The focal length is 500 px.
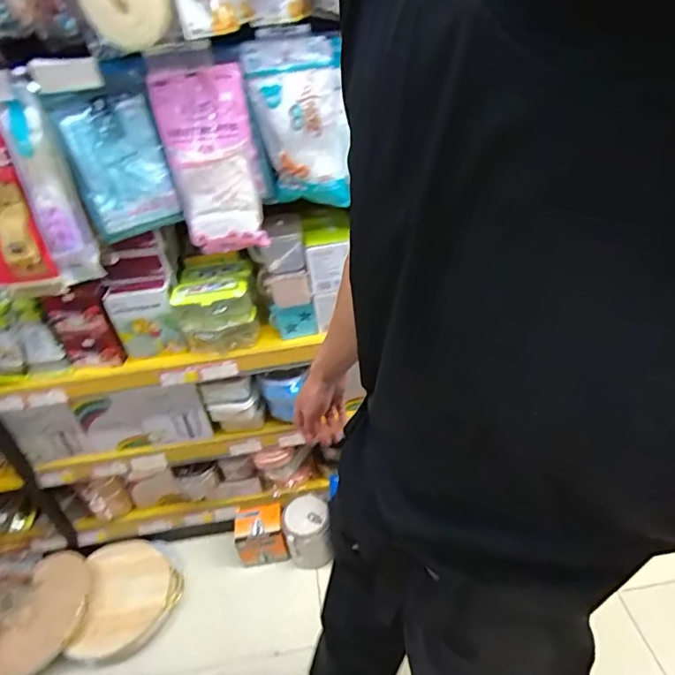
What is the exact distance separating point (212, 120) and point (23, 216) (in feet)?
1.280

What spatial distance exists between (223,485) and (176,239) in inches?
27.31

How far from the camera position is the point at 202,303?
1.084 metres

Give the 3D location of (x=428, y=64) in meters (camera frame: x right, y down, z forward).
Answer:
(0.044, -0.132, 0.244)

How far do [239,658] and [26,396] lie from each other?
0.867 metres

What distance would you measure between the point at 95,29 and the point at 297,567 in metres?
1.305

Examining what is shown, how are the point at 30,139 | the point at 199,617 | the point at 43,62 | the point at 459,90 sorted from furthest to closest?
the point at 199,617, the point at 30,139, the point at 43,62, the point at 459,90

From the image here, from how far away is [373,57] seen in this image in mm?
296

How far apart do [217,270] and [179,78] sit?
416 mm

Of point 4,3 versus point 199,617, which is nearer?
point 4,3

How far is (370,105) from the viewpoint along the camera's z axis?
0.306m

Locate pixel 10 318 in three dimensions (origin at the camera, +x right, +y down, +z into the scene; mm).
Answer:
(-692, -40, 1061)

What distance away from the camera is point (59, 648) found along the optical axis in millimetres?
1216

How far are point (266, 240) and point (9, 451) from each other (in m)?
0.847

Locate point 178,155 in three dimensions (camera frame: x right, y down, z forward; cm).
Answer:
(-29.7, -34.0, 94.0)

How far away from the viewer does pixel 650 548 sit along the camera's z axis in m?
0.330

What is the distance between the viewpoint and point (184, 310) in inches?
44.60

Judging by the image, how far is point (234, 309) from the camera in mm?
1121

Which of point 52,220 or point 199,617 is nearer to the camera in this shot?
point 52,220

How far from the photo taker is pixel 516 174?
0.240 m

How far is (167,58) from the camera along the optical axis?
84.6 cm

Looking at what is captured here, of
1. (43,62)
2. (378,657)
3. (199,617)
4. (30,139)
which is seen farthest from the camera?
(199,617)

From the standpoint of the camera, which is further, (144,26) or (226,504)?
(226,504)
